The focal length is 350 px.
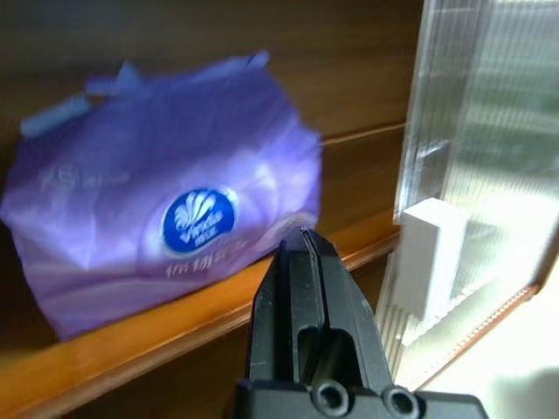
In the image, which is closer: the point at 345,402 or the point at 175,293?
the point at 345,402

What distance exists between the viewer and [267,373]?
64 millimetres

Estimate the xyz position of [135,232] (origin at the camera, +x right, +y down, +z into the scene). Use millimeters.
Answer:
(-55, 8, 131)

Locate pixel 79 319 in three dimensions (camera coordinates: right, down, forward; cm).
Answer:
(-8.1, 4.4, 13.7)

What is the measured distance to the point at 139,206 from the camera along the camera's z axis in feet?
0.429

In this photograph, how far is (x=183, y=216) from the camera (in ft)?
0.453

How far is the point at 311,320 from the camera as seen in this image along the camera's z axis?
70 millimetres

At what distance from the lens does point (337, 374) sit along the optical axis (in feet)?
0.237

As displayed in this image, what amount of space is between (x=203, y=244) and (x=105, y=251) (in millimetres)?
38

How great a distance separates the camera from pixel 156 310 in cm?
13.7

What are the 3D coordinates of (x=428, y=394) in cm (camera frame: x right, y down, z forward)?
(2.6, 3.3, 6.0)

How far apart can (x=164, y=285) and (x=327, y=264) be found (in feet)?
0.293

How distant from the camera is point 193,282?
0.146m

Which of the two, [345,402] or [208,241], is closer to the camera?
[345,402]

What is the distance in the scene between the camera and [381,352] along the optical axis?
0.223 feet

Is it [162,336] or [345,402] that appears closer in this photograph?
[345,402]

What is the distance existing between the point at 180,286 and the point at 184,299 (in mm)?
15

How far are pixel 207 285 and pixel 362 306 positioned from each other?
0.087 meters

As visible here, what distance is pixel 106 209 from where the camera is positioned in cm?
12.8

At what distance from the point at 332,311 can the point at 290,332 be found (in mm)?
11

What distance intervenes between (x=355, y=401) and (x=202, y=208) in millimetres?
99
